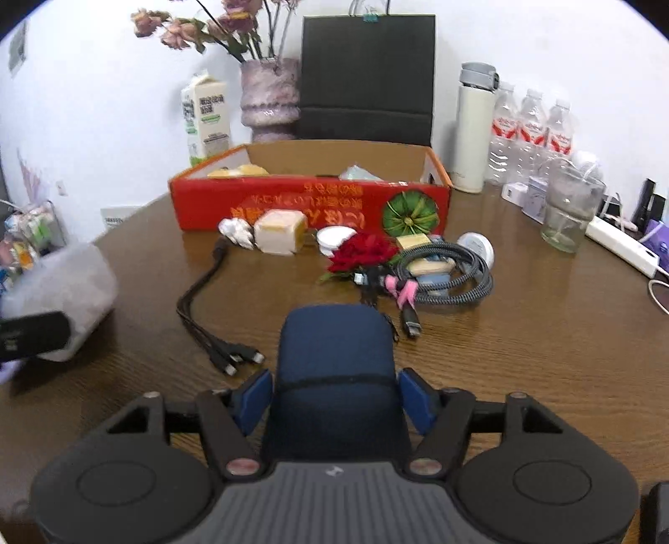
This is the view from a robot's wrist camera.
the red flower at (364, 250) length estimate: 2.3 in
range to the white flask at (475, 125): 16.2 in
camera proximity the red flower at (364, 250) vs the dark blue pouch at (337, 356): the dark blue pouch
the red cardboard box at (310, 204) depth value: 12.3 in
